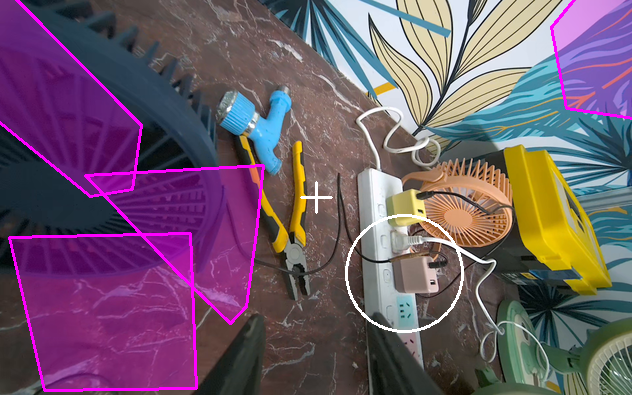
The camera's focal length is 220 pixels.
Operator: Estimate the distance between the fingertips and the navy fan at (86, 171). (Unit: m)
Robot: 0.116
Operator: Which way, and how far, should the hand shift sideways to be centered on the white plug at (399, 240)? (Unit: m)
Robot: right 0.118
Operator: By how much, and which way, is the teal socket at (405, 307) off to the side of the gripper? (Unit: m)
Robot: right 0.124
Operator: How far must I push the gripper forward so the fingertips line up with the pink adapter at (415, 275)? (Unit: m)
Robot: 0.144
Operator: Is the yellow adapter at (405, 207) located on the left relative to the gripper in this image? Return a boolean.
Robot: False
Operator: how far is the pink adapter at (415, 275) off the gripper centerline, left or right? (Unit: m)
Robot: right 0.127
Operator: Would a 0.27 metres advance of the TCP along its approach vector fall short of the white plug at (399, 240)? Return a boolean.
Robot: False
